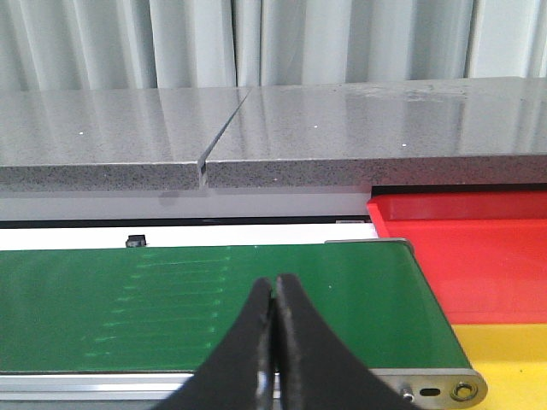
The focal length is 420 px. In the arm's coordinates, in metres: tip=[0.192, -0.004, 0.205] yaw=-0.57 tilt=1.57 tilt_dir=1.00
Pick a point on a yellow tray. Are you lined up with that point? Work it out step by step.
Yellow tray: at (508, 354)
Where the gripper would land if it went straight down: below the image
Error right in the image: about 0.178 m
Error up in the image: about 0.175 m
Image right, in the arm's axes = (cos(yaw), sin(yaw)) = (cos(-0.57), sin(-0.57)) = (0.842, -0.540)
Image up, in the arm's axes = (-sin(yaw), cos(yaw)) = (0.540, 0.842)
Move = error right * image right + error up * image up = 0.178 * (0.842, -0.540) + 0.175 * (0.540, 0.842) = (0.244, 0.051) m
New position = tip + move = (0.192, -0.004) + (0.244, 0.051) = (0.436, 0.047) m
Length of the move = sqrt(0.244^2 + 0.051^2) = 0.249 m
Lined up (within 0.02 m)? 0.249 >= 0.02, so no
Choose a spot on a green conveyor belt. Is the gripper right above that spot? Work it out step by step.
Green conveyor belt: at (135, 309)
Where the gripper would land if it went straight down: below the image
Error right in the image: about -0.108 m
Error up in the image: about 0.166 m
Image right, in the arm's axes = (cos(yaw), sin(yaw)) = (cos(-0.57), sin(-0.57)) = (0.842, -0.540)
Image up, in the arm's axes = (-sin(yaw), cos(yaw)) = (0.540, 0.842)
Move = error right * image right + error up * image up = -0.108 * (0.842, -0.540) + 0.166 * (0.540, 0.842) = (-0.001, 0.198) m
New position = tip + move = (0.192, -0.004) + (-0.001, 0.198) = (0.191, 0.194) m
Length of the move = sqrt((-0.001)^2 + 0.198^2) = 0.198 m
Lined up (within 0.02 m)? 0.198 >= 0.02, so no
